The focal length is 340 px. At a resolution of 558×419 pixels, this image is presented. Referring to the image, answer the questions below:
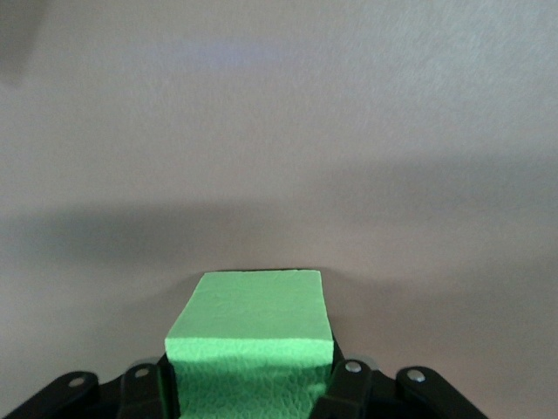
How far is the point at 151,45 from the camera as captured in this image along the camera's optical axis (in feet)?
0.527

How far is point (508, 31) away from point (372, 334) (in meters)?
0.159

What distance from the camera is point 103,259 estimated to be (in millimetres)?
186

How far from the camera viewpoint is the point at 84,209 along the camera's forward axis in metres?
0.181

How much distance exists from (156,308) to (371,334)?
0.396 ft

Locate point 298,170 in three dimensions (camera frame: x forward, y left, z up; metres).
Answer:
(0.168, -0.009, 0.020)

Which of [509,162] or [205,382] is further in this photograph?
[509,162]

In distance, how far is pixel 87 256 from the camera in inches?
7.34

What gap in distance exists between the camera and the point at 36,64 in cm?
16.6

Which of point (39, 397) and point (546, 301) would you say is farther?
point (546, 301)

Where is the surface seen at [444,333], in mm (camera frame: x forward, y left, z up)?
(180, -88, -66)

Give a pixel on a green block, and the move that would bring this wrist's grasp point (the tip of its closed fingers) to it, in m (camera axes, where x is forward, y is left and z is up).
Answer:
(252,336), offset (-0.047, -0.001, 0.016)

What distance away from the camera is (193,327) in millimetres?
124

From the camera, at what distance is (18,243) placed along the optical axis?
0.188m

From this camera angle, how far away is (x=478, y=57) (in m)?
0.151

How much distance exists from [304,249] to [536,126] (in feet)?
0.405

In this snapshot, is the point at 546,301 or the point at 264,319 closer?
the point at 264,319

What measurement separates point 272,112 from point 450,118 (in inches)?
3.30
